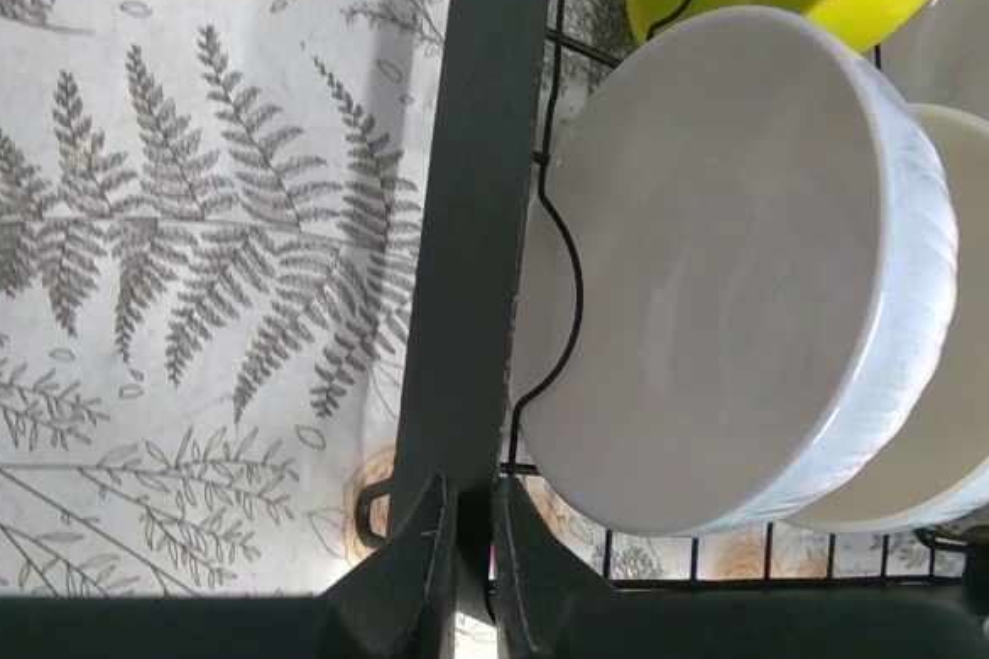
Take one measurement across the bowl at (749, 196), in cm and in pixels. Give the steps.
Physical size ≈ 8.1 cm
Edge pixels: (582, 258), (954, 297)
Size in pixels = √((954 − 582)² + (297 − 258)²) = 374 px
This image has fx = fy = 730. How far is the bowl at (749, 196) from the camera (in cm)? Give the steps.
Distance from the camera = focal length × physical size ÷ size in pixels = 730 × 8.1 ÷ 374 = 15.8 cm
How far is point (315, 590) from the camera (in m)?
0.197
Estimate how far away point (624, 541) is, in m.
0.252
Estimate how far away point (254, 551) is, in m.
0.190
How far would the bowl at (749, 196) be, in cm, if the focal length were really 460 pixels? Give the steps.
Distance from the camera = focal length × physical size ÷ size in pixels = 460 × 8.1 ÷ 374 = 10.0 cm
